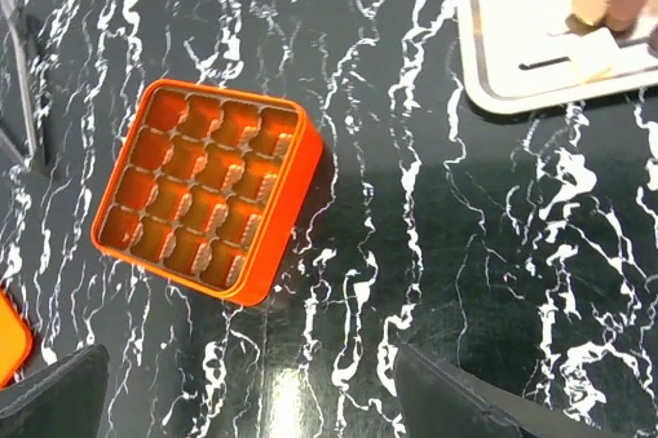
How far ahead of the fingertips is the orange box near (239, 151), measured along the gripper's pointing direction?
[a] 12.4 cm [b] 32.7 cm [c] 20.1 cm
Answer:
b
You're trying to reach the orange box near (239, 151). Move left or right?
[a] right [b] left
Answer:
b
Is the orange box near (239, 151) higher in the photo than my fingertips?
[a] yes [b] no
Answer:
a
